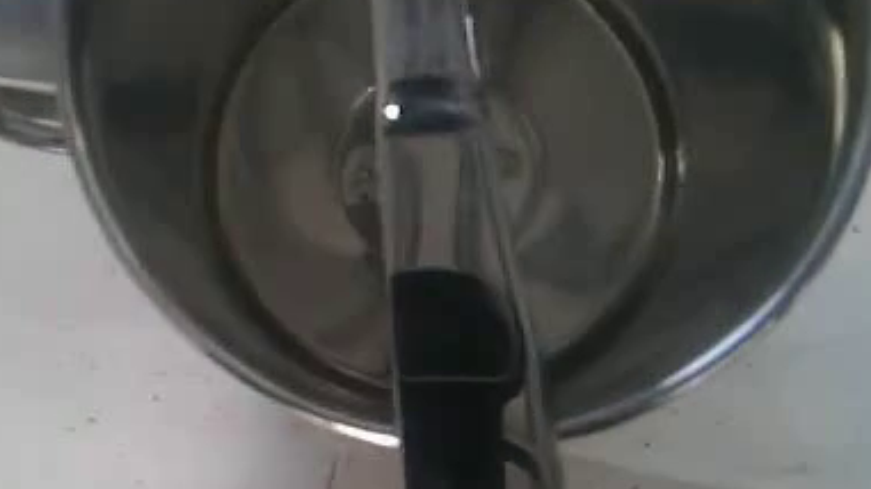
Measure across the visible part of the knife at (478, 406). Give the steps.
Real span ≈ 1.4 cm
Opposite edges: (395, 413), (543, 401)
Span in pixels = √((543 - 395)² + (413 - 401)²) = 148 px
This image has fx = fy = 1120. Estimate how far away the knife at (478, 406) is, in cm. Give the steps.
Depth = focal length × real span / span in pixels = 1120 × 1.4 / 148 = 10.6 cm
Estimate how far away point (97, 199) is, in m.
0.113
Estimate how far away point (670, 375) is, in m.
0.110
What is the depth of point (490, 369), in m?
0.102
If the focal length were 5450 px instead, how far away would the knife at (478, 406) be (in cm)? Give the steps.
Depth = focal length × real span / span in pixels = 5450 × 1.4 / 148 = 51.6 cm
